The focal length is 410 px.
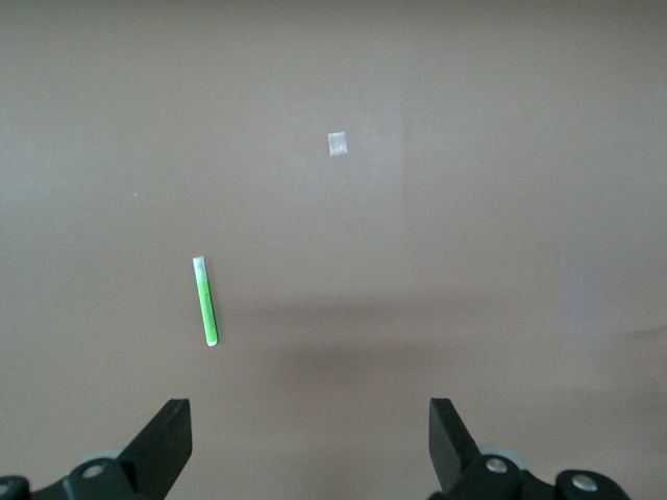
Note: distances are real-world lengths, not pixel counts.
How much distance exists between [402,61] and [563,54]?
0.699 feet

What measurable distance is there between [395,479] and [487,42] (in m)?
0.643

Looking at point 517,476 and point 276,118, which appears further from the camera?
point 276,118

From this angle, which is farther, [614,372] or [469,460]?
[614,372]

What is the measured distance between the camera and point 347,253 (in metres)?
0.581

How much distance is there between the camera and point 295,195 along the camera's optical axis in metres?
0.576

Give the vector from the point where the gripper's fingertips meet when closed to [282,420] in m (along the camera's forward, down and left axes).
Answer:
(0.448, 0.190, 0.071)

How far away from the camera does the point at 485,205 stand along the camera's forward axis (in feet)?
1.845

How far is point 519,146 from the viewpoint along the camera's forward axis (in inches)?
21.70

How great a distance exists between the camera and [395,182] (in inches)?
22.28

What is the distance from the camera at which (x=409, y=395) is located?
59.7cm

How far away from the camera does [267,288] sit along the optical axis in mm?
593

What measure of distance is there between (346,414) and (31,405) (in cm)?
49.8

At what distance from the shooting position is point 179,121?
1.883 ft

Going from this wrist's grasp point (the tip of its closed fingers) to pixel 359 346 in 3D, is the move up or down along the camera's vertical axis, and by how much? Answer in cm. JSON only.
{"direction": "down", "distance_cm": 7.3}

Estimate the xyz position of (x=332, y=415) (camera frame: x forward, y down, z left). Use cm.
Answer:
(60.7, 24.2, 0.6)

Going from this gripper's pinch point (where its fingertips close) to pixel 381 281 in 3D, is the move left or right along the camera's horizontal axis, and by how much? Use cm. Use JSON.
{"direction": "right", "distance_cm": 7.5}

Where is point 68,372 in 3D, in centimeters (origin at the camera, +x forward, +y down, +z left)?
(62.4, 18.4, 41.9)

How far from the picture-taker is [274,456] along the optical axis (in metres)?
0.619

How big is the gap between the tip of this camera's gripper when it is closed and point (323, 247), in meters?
0.424

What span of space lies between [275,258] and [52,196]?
1.139ft

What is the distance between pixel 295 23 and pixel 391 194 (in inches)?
10.57

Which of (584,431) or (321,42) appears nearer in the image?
(321,42)

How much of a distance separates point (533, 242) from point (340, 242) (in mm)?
271

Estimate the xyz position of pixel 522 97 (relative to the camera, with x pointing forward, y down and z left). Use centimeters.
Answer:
(54.4, -21.3, -25.2)

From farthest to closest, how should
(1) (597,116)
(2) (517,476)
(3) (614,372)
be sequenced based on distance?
(3) (614,372)
(1) (597,116)
(2) (517,476)

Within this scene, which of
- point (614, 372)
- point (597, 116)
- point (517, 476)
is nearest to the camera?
point (517, 476)
